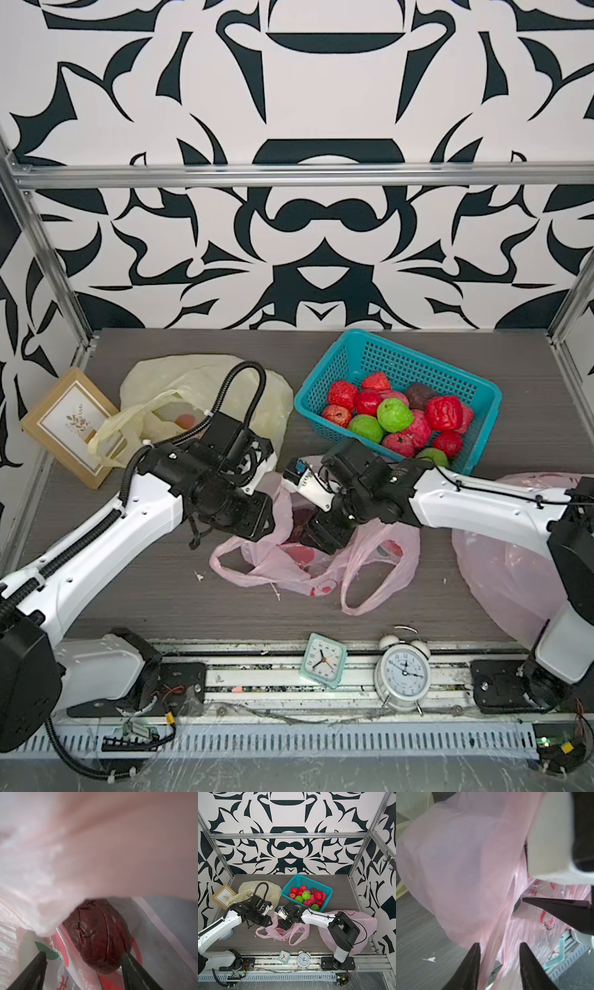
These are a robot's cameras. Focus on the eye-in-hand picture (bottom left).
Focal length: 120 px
So how far away from us is the apple at pixel (98, 937) in this picture?
A. 5.9 centimetres
B. 3.4 centimetres
C. 10.2 centimetres
D. 17.7 centimetres
C

Can you tell how far the surface at (196, 954) is from the camera?
A. 8.0 centimetres
B. 24.3 centimetres
C. 14.0 centimetres
C

Camera-to-surface at (135, 946) range?
A. 14.7 centimetres
B. 27.8 centimetres
C. 52.5 centimetres
A

What's the camera depth reading for the surface at (140, 914)?
A. 9.8 centimetres
B. 15.0 centimetres
C. 23.0 centimetres
D. 6.4 centimetres
B

In this picture, how far from the camera is the surface at (99, 956)?
A. 6.2 centimetres
B. 10.1 centimetres
B

